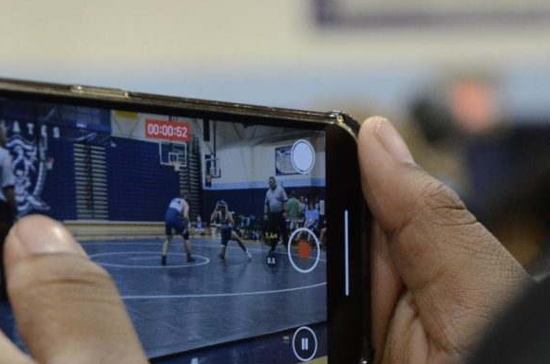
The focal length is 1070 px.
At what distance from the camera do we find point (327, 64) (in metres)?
6.13

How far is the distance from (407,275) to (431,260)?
0.03 meters

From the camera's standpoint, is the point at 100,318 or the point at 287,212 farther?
the point at 287,212

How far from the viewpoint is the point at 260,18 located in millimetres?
6158

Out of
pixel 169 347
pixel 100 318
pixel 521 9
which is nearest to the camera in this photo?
pixel 100 318

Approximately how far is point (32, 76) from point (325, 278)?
17.2 feet

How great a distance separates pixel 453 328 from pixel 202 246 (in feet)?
0.65

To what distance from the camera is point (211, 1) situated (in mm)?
6174

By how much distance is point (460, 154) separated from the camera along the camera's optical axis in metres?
3.06

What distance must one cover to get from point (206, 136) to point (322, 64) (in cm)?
539

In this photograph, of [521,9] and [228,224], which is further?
[521,9]

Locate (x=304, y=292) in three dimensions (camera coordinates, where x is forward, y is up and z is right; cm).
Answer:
(84, -9, 2)

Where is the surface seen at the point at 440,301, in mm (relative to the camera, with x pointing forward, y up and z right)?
(813, -91, 124)

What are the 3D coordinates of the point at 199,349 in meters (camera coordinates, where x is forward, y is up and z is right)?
(0.75, -0.12, -0.05)

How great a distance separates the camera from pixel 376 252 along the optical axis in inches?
34.2

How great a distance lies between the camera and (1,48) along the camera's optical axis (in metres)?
6.15

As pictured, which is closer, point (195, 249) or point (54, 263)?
point (54, 263)

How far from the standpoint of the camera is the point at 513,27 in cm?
610

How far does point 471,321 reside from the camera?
0.80m

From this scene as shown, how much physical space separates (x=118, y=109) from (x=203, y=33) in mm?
5508

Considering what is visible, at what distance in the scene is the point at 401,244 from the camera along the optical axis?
2.73 feet

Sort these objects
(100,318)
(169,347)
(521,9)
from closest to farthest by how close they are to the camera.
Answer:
1. (100,318)
2. (169,347)
3. (521,9)

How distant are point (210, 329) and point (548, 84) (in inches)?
223
